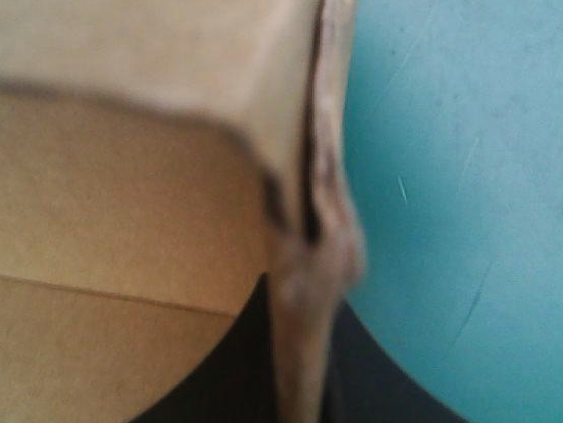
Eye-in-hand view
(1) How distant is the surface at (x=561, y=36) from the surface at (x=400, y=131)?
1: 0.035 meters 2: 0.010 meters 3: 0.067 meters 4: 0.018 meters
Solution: 3
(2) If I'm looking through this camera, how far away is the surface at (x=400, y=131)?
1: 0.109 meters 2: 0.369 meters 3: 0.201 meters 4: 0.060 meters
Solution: 3
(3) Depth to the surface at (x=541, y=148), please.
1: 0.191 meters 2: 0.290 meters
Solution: 1
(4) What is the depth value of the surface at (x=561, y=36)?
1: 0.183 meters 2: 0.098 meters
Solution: 1
